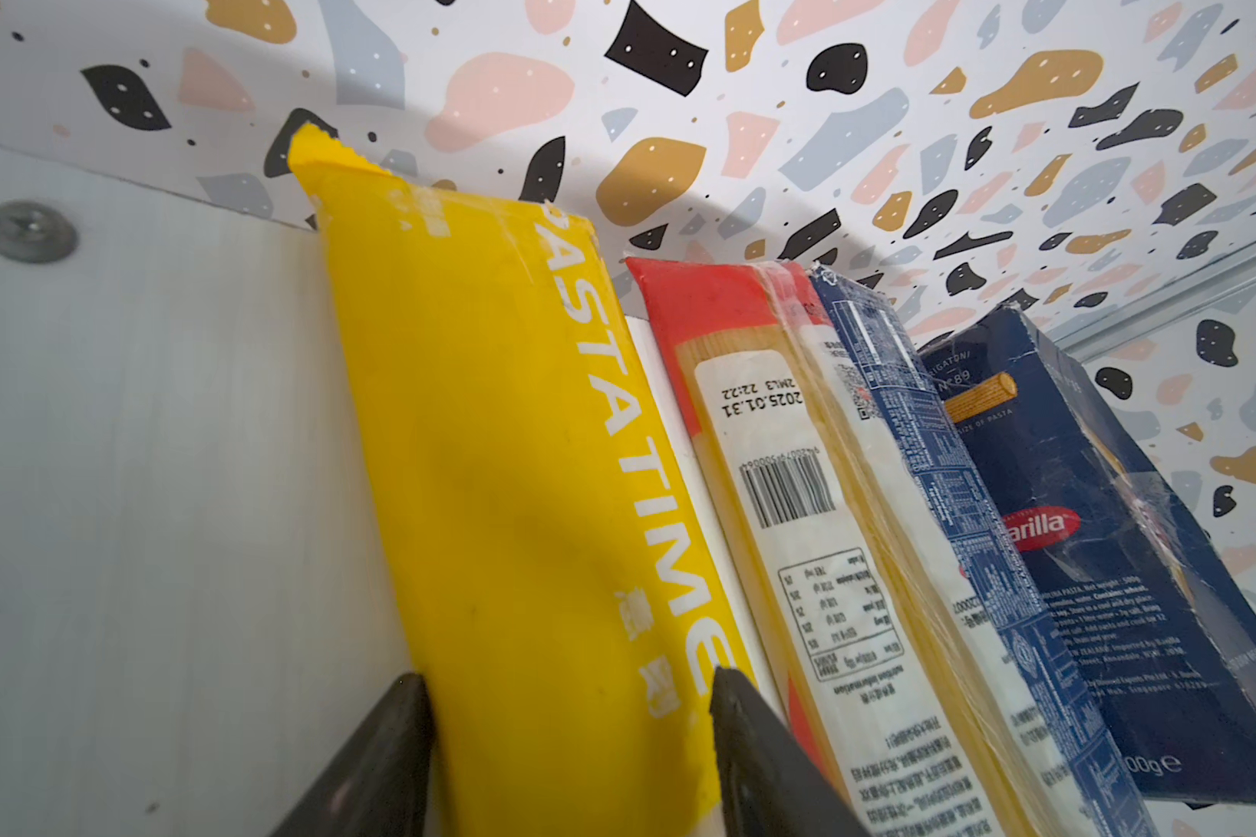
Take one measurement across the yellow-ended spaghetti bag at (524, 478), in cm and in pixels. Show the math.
Actual span ≈ 6.8 cm
Edges: (376, 513), (668, 446)
Apparent span = √((668 − 376)² + (513 − 446)²) = 300 px
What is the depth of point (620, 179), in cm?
29.5
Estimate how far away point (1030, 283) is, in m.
0.48
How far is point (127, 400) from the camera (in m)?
0.10
